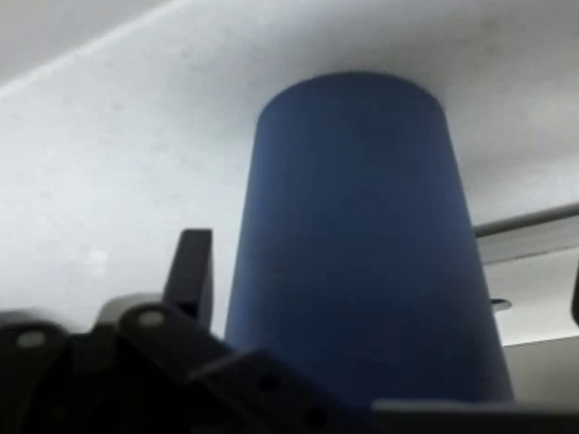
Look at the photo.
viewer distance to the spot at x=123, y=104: 19.7 cm
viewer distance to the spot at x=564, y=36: 17.0 cm
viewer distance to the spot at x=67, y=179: 23.5 cm
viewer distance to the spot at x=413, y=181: 16.6 cm
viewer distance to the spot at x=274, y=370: 9.6 cm
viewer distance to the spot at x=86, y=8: 17.6 cm
